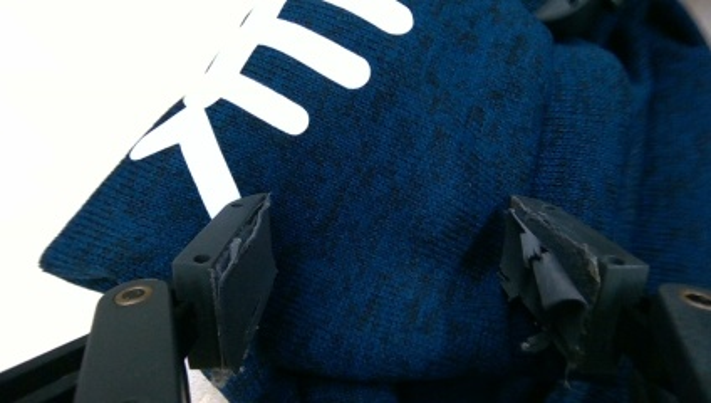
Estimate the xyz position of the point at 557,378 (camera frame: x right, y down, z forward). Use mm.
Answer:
(56, 49, 99)

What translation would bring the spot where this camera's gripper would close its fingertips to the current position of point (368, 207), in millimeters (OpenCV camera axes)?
(-5, -6, 8)

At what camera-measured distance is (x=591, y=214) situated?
0.117 m

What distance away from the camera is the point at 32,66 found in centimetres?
16.0

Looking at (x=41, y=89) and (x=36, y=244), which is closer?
(x=36, y=244)

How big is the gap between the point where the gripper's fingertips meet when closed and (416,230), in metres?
0.013

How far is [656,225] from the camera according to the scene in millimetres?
127

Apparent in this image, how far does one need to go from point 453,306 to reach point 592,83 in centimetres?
10.3

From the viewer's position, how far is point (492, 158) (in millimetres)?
127

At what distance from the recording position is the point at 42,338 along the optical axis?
114mm

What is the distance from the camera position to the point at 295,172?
120 mm

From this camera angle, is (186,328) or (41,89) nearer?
(186,328)

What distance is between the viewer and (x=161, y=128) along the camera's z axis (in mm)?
121

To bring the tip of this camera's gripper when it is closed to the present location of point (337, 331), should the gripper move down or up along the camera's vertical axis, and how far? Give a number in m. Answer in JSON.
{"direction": "down", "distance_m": 0.032}

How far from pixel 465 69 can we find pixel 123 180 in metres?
0.124

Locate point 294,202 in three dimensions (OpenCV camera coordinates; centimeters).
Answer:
(-2.0, 0.0, 12.0)

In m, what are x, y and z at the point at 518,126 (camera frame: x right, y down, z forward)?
(0.059, -0.027, 0.132)

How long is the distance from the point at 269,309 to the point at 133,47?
0.147 metres

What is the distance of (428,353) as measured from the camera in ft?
0.365

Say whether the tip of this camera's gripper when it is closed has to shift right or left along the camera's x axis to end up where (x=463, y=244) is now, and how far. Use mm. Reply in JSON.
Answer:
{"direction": "right", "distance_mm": 24}

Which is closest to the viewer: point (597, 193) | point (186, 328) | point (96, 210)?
point (186, 328)

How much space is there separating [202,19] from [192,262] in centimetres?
15.7

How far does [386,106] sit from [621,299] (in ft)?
0.288

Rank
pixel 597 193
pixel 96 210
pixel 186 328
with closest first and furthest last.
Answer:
1. pixel 186 328
2. pixel 96 210
3. pixel 597 193

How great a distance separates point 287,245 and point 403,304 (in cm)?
4.1

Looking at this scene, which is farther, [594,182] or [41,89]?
[41,89]

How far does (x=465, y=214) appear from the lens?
11.8 centimetres
